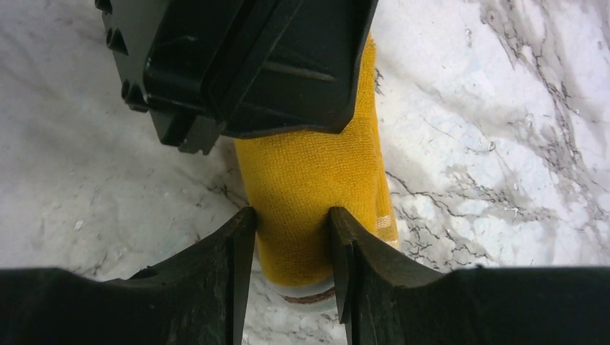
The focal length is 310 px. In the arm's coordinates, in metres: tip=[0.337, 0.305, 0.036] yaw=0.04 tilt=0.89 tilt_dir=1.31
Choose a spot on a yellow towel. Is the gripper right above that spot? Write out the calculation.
Yellow towel: pixel (312, 172)
Going straight down, the gripper lands at: (293, 213)
Error right in the image: about 0.004 m
Error up in the image: about 0.020 m
Image right, in the arm's axes = (cos(yaw), sin(yaw)) = (cos(0.04), sin(0.04)) = (0.999, 0.040)
Image up, in the arm's axes = (-sin(yaw), cos(yaw)) = (-0.040, 0.999)
Move = error right * image right + error up * image up = 0.004 * (0.999, 0.040) + 0.020 * (-0.040, 0.999) = (0.003, 0.020) m
Target = tip + move = (0.337, 0.305) + (0.003, 0.020) = (0.340, 0.325) m
Distance to move = sqrt(0.003^2 + 0.020^2) = 0.02022 m
Lined up (within 0.02 m)? 0.02022 >= 0.02, so no
